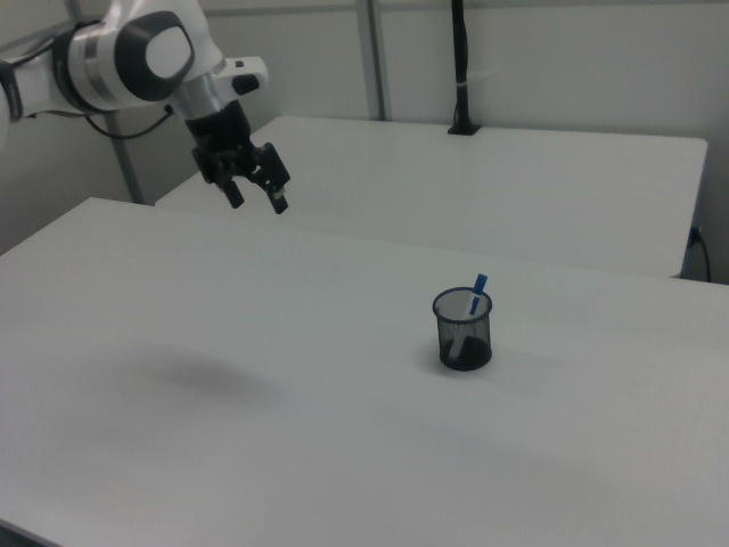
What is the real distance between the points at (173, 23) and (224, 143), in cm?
16.9
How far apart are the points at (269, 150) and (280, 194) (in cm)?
7.0
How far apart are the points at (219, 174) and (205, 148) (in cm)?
6.8
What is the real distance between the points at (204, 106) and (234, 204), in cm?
19.1
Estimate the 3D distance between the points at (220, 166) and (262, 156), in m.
0.084
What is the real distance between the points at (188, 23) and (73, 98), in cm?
15.8
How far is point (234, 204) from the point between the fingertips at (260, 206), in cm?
4.5
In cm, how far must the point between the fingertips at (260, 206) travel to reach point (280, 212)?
5.0
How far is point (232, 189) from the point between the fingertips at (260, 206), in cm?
5.1
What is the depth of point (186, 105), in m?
0.860
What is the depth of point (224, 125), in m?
0.889
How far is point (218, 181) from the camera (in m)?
0.994
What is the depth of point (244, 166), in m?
0.932
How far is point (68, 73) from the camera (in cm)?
76.8
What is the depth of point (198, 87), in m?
0.846
